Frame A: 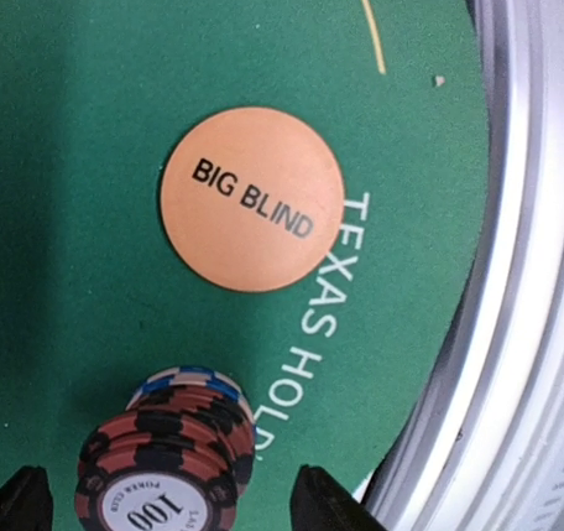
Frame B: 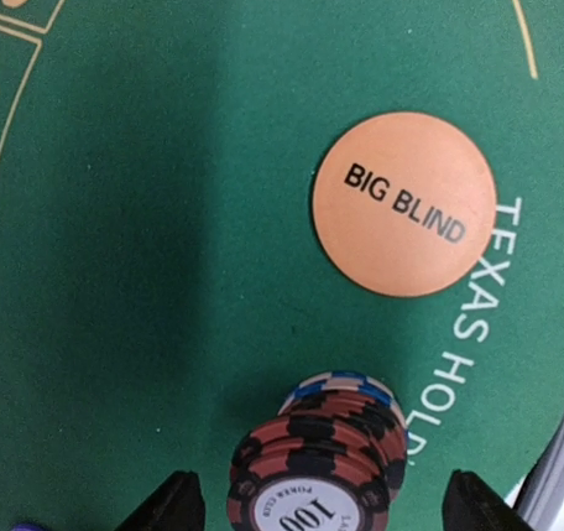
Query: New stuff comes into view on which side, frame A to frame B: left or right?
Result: left
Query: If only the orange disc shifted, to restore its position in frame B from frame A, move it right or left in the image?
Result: right
